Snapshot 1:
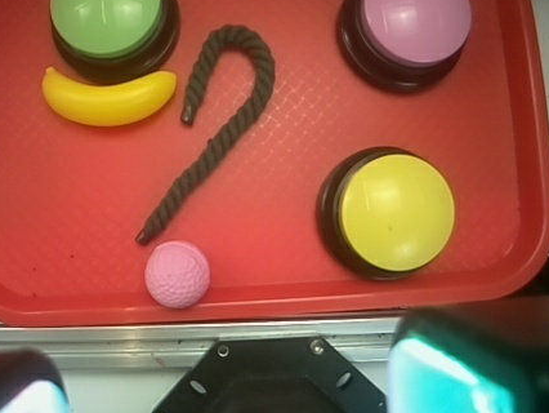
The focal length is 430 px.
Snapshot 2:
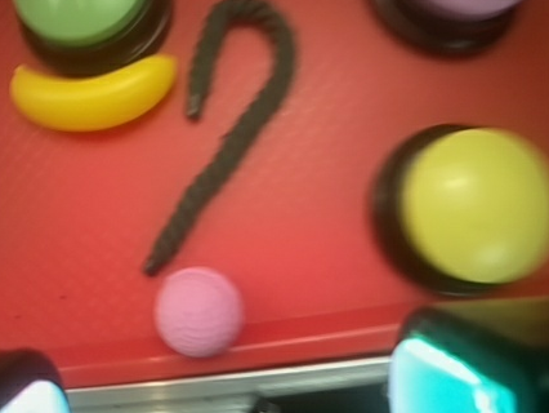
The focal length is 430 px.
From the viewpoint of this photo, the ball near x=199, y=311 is 187 millimeters away.
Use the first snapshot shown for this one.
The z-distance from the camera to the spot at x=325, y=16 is 309 millimeters.
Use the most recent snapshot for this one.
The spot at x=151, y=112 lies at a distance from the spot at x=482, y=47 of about 191 millimeters.
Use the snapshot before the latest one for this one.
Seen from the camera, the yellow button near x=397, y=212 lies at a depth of 268 millimeters.
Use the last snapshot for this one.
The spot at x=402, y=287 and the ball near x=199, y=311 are 110 millimeters apart.
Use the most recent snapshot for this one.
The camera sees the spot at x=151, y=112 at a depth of 230 millimeters.
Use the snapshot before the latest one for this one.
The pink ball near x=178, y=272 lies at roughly 251 millimeters from the camera.
